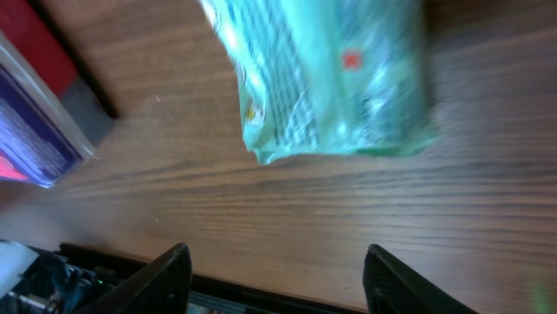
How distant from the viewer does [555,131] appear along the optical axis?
0.100 m

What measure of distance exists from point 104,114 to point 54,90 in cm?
3.2

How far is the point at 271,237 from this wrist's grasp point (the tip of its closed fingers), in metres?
0.133

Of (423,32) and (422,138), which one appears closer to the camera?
(423,32)

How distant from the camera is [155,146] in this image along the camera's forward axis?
185mm

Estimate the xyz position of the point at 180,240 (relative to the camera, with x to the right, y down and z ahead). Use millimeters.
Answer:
(-98, 87, 289)

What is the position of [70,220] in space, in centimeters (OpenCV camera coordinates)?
(-26.9, 8.4, 36.5)

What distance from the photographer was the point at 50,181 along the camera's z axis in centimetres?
13.5

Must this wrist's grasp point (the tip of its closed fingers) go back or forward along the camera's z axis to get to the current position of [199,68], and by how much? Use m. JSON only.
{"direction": "forward", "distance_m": 0.035}

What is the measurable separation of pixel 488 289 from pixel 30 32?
291mm

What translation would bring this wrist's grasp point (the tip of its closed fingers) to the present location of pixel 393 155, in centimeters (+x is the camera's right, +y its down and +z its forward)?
(5.4, -3.5, 3.5)

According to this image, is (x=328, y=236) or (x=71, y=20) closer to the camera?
(x=71, y=20)

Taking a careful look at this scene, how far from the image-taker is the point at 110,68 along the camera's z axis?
0.148 meters

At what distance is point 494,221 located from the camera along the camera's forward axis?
0.139 metres

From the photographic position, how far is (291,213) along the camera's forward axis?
19.0 cm

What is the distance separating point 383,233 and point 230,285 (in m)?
0.231

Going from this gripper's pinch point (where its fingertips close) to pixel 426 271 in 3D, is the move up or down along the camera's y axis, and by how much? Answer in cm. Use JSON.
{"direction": "down", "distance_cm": 4.3}

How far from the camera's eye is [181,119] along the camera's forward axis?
158mm

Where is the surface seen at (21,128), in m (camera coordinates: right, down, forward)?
(-0.111, -0.012, 0.122)

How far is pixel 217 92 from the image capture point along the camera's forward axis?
137 mm

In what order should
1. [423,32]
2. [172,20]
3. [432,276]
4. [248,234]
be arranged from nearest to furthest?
[423,32] → [172,20] → [432,276] → [248,234]

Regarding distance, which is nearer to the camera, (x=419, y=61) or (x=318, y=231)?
(x=419, y=61)

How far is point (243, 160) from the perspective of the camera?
167 millimetres

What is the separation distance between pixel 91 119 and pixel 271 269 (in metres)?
0.197

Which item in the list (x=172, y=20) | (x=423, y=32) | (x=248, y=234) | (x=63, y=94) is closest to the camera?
(x=423, y=32)

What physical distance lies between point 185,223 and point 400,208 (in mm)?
185

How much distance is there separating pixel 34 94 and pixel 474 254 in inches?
9.42
